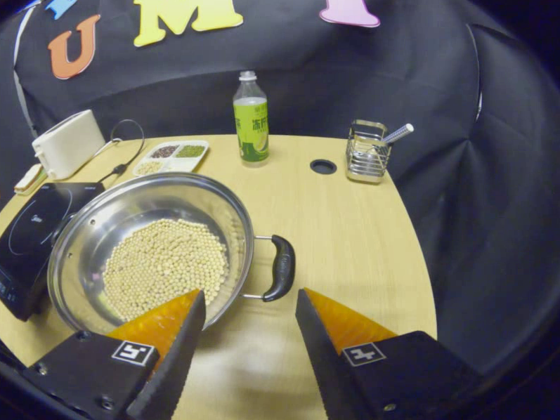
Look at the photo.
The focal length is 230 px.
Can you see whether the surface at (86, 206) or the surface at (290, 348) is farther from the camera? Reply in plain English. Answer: I'd go with the surface at (86, 206).
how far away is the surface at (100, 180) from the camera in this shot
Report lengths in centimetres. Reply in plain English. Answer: Somewhere near 38.8 cm.
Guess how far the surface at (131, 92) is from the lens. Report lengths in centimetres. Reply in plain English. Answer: 52.8 cm, roughly.
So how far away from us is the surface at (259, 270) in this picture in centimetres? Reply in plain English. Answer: Close to 28.0 cm.
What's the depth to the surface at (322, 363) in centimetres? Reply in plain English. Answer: It's 8.2 cm away.
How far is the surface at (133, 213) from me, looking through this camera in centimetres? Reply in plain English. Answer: 28.8 cm or so.
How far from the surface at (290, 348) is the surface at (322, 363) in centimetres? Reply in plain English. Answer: Estimated: 15.0 cm.
